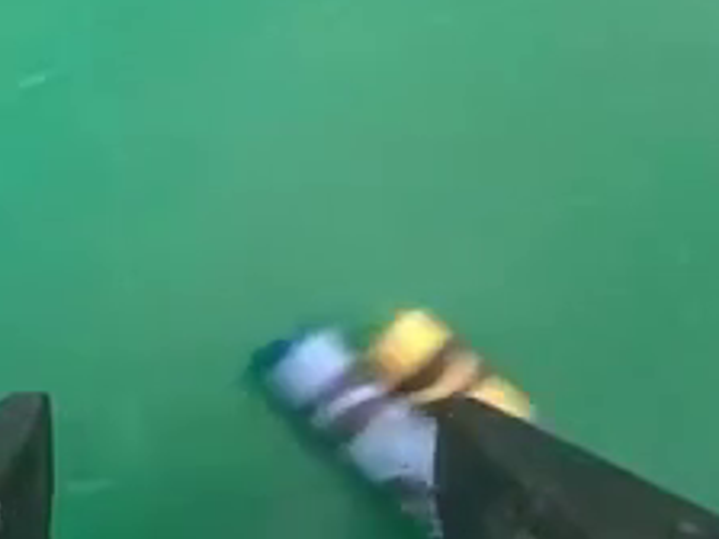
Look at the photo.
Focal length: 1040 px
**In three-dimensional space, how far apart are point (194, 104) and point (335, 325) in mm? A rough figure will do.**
33 mm

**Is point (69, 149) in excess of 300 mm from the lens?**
nope

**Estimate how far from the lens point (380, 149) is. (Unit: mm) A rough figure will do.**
134 mm

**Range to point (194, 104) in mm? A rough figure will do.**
130 mm

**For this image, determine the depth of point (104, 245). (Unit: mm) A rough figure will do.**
123 mm

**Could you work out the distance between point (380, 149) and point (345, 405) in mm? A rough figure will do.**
35 mm

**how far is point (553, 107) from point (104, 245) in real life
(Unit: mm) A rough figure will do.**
60 mm

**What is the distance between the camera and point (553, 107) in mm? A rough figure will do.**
141 mm

